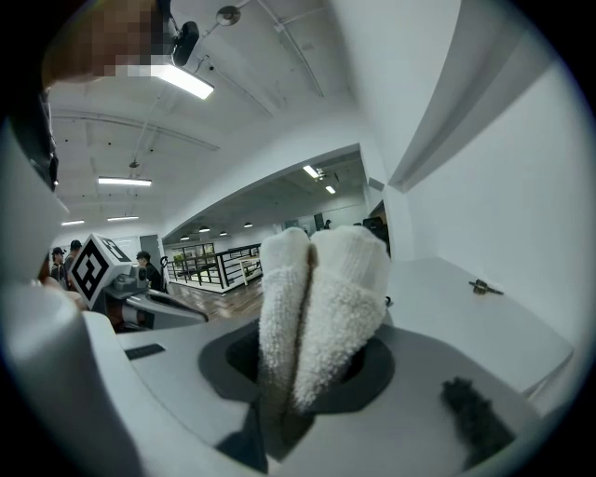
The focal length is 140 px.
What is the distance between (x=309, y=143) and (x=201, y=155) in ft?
9.50

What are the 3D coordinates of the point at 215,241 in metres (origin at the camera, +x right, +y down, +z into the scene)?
(-3.383, 0.097, 5.110)

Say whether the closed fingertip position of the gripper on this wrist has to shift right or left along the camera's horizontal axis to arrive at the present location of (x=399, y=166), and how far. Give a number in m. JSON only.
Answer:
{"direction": "right", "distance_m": 0.796}

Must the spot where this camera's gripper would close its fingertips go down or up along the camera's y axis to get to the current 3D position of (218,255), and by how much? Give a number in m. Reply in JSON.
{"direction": "down", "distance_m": 0.395}

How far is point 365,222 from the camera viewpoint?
224.3 cm

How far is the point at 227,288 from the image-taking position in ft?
11.00

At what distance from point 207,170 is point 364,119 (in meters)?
3.51

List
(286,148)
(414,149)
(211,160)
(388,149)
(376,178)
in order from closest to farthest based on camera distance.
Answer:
(414,149), (388,149), (376,178), (286,148), (211,160)

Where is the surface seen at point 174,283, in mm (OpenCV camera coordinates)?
(-5516, 1951, 4782)

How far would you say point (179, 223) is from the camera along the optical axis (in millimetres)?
3830

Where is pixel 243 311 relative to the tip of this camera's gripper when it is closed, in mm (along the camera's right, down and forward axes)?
(-955, 1177, 2026)

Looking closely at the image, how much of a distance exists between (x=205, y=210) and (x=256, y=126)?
2359mm

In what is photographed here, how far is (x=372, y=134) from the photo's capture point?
1.38m

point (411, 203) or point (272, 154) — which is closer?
point (411, 203)

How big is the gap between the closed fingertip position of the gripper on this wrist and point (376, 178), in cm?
180.3

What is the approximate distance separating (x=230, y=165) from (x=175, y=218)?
336.1 centimetres

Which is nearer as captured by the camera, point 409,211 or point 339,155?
point 409,211

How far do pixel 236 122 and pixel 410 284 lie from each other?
137.65 inches

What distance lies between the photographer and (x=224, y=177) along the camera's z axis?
265.3 centimetres

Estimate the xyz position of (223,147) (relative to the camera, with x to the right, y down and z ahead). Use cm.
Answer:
(-174.8, -208.2, 260.8)

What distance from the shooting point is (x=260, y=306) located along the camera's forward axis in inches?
88.89

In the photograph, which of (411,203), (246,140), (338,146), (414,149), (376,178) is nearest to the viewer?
(414,149)

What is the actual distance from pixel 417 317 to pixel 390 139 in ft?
4.03

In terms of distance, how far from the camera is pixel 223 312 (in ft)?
7.08

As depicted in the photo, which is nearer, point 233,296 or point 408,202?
point 408,202

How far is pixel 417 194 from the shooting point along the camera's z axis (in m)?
0.98

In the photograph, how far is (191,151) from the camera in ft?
8.31
